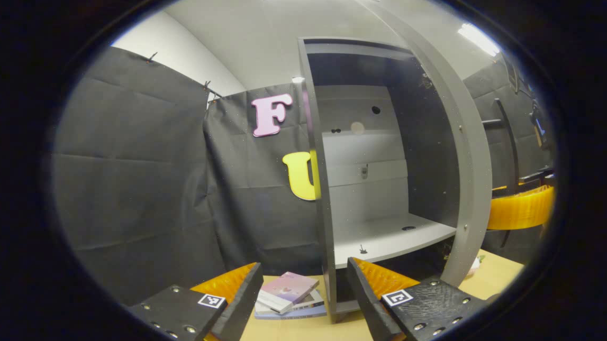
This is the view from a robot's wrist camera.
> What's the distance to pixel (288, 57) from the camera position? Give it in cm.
204.4 cm from the camera.
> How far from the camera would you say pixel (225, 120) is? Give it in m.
About 1.063 m.
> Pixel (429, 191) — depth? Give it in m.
That's 0.459 m.
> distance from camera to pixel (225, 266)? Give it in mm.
Depth: 832 mm.
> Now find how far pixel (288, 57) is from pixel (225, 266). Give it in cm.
293.6 cm
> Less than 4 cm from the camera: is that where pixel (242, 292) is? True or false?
false
